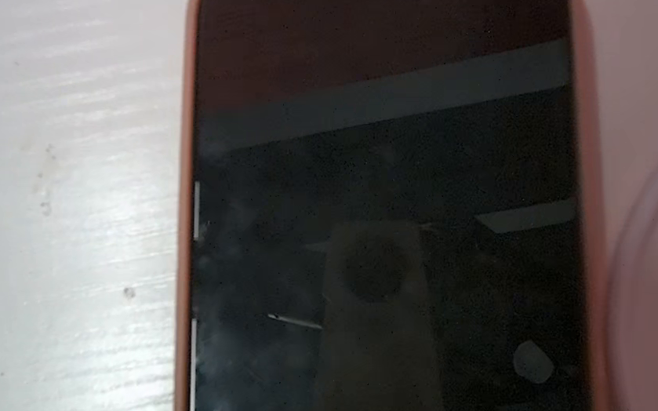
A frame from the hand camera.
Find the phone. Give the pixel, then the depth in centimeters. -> <385, 283>, 9.2 centimeters
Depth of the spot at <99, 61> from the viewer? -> Its depth is about 11.1 centimeters.
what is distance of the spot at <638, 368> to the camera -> Its depth is about 9.6 centimeters.
